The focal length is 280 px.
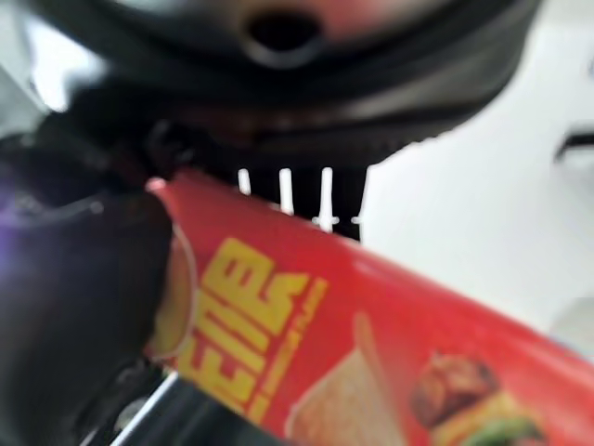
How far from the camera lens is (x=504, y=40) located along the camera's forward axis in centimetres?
4.5

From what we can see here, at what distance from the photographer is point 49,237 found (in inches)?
2.11

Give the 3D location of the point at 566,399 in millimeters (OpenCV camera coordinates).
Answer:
(63, 39, 63)

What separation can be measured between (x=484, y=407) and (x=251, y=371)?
59 mm

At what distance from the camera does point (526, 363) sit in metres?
0.067

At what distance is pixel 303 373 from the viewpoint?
0.250 ft

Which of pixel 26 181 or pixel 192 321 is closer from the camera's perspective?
pixel 26 181

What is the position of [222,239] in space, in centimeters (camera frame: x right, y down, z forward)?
(-2.1, 0.2, 7.9)

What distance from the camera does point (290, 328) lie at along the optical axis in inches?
3.01

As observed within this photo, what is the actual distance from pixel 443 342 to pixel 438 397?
0.043 feet

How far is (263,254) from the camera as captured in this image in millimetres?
78

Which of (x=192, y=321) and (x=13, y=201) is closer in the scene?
(x=13, y=201)

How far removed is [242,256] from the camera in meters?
0.078

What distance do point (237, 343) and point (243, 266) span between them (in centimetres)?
2.2

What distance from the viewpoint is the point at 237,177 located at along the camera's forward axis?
0.101m

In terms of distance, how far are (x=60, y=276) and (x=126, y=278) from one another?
0.044 ft
